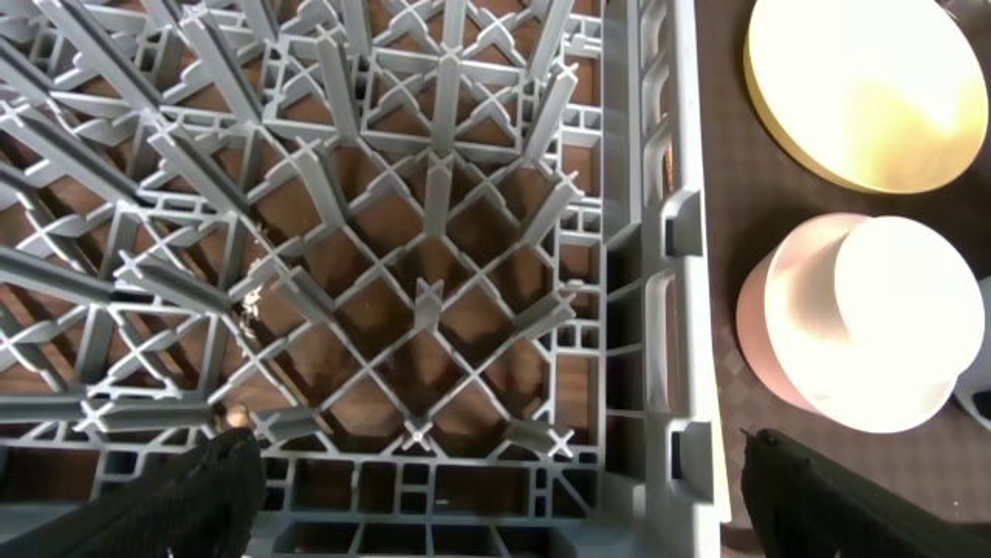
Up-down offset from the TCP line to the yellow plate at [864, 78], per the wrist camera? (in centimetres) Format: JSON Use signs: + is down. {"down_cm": -4.5}
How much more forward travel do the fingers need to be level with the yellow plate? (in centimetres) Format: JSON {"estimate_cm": 31.7}
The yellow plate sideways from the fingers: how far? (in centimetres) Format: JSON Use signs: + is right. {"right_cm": 26.4}
